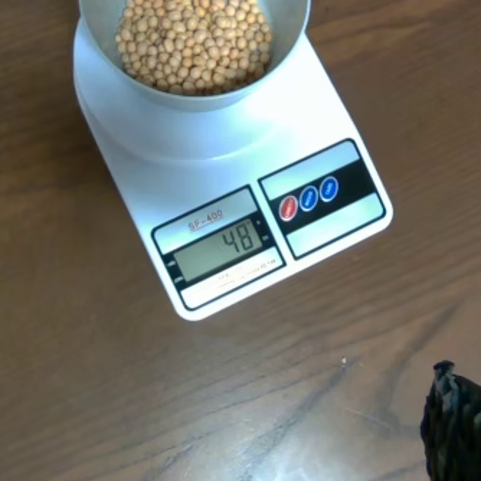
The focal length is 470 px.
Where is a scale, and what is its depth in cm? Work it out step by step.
Location: (235, 192)
Edge pixels: (115, 182), (329, 81)
Span in pixels = √((329 − 115)² + (182 − 81)²) = 237 px
Actual span ≈ 15.0 cm
Depth = focal length × actual span / span in pixels = 470 × 15.0 / 237 = 29.7 cm
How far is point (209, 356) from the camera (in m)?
0.29
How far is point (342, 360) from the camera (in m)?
0.30
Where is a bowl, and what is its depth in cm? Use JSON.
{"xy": [193, 41], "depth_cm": 26.4}
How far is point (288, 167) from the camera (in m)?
0.29
